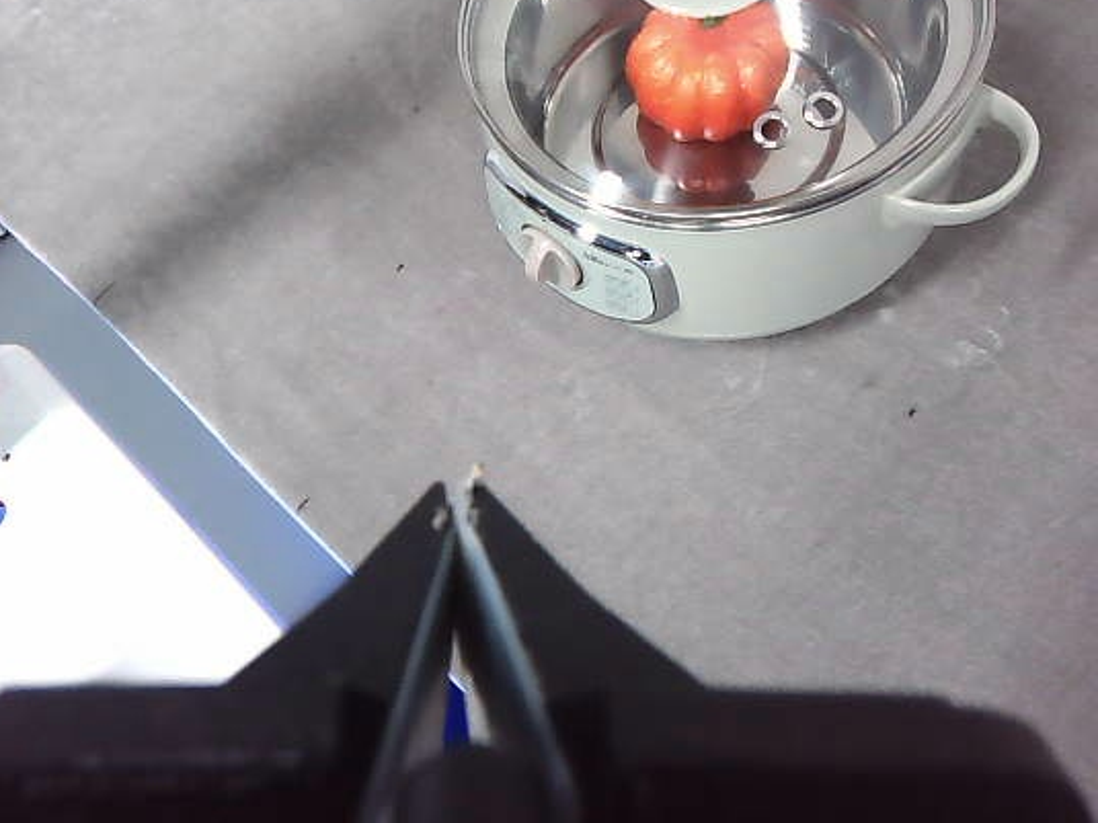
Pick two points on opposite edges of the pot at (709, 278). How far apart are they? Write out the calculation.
Real span ≈ 22.9 cm
Edges: (486, 152), (994, 2)
Span in the image = √((994 - 486)² + (152 - 2)²) = 530 px
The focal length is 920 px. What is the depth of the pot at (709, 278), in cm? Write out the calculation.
Depth = focal length · real span / span in the image = 920 · 22.9 / 530 = 39.8 cm
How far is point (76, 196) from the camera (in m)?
0.67
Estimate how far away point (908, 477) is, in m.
0.46
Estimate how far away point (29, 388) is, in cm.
60.7
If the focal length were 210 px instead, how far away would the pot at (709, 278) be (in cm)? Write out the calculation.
Depth = focal length · real span / span in the image = 210 · 22.9 / 530 = 9.1 cm
